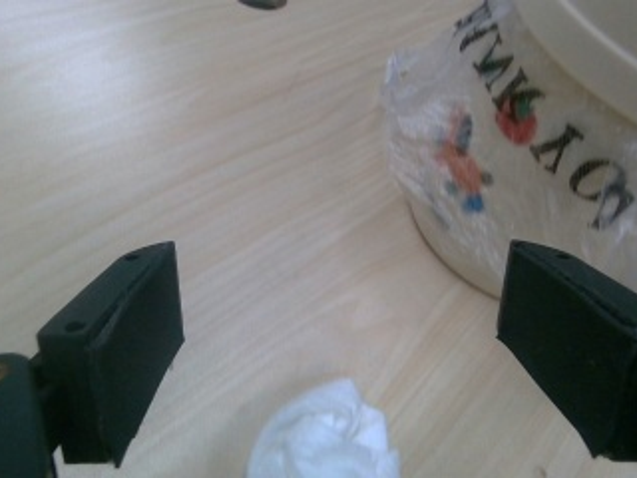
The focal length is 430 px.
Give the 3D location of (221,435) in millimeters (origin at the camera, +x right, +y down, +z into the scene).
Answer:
(-39, 78, 171)

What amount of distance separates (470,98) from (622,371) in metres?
0.154

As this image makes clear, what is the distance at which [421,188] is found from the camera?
203mm

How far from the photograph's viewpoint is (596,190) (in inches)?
6.50

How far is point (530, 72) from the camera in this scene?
16.8 cm

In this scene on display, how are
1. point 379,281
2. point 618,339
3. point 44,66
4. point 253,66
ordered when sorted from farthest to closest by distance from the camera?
1. point 253,66
2. point 44,66
3. point 379,281
4. point 618,339

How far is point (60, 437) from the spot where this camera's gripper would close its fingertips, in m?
0.070

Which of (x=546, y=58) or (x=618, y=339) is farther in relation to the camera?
(x=546, y=58)

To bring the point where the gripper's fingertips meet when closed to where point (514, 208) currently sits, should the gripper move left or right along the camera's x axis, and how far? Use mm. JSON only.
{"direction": "right", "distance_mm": 80}

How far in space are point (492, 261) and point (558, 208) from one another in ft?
0.119

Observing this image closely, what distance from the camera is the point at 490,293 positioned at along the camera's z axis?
23.7cm

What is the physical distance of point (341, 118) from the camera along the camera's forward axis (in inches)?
11.81

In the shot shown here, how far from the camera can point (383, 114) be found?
313mm

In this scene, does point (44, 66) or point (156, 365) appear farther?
point (44, 66)

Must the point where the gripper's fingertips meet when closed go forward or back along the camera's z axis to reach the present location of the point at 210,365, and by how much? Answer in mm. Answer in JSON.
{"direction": "forward", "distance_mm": 71}

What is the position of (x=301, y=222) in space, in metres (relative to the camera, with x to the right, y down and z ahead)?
(-0.010, -0.009, 0.240)

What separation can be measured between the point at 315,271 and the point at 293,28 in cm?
23.0

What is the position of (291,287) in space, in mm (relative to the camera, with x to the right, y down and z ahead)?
(-14, 24, 216)

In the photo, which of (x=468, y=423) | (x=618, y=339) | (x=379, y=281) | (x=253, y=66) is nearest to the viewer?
(x=618, y=339)

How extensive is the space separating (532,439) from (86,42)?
349 mm

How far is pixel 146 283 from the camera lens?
81mm

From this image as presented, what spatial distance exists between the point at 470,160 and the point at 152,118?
184 mm

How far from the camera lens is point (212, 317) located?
0.197m

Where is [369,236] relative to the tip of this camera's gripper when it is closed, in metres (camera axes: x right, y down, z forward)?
(0.024, -0.009, 0.132)

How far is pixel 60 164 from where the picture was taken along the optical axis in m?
0.224

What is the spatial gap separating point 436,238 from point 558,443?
11.1 centimetres

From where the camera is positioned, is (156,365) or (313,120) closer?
(156,365)
